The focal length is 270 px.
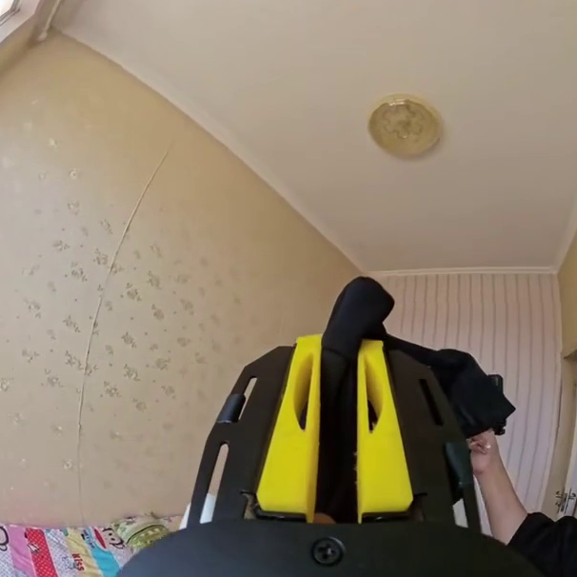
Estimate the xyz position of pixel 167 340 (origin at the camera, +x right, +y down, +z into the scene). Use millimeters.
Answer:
(-861, 328, 1786)

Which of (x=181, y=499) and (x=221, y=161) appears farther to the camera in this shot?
(x=221, y=161)

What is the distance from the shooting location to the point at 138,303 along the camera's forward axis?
5.516 feet

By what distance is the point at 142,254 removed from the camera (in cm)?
174.4

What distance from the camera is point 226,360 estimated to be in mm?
2119

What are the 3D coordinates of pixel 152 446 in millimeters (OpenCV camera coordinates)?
(-969, 989, 1503)

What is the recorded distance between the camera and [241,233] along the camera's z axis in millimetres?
2438

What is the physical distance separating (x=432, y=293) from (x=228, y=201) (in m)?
2.947

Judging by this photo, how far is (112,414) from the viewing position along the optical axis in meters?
1.377

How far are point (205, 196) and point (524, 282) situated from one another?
3942mm

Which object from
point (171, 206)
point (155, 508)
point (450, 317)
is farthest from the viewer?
point (450, 317)

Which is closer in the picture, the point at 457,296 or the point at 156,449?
the point at 156,449

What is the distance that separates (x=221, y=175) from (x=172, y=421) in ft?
6.646

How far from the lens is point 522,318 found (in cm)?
257.0

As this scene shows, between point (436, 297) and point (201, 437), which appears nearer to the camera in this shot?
point (201, 437)

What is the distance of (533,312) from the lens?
2503 mm

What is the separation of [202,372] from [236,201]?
4.946ft

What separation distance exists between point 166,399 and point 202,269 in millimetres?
990

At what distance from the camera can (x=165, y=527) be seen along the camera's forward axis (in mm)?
1235

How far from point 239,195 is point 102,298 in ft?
4.858

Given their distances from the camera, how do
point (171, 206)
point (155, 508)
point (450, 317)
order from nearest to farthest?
point (155, 508), point (171, 206), point (450, 317)

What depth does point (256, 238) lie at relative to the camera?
256.5 centimetres

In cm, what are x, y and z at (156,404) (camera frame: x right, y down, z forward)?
(-92.8, 72.9, 161.8)
